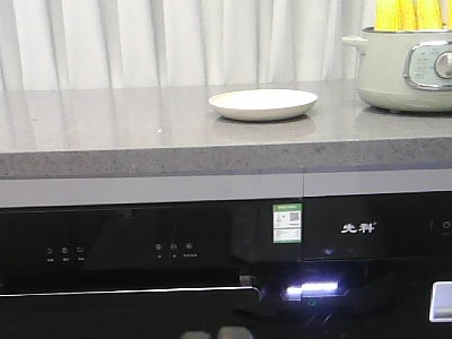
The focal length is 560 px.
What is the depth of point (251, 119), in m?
0.940
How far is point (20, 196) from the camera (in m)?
0.855
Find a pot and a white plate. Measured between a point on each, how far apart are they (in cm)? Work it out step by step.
Pot: at (414, 70), depth ≈ 88.9 cm
White plate: at (236, 109), depth ≈ 93.7 cm
Gap in the image plane ≈ 28.2 cm
Depth gap = 93.7 - 88.9 = 4.8 cm
Distance = √(gap in the image plane² + depth gap²) = √(28.2² + 4.8²) = 28.6 cm
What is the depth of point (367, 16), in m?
1.332
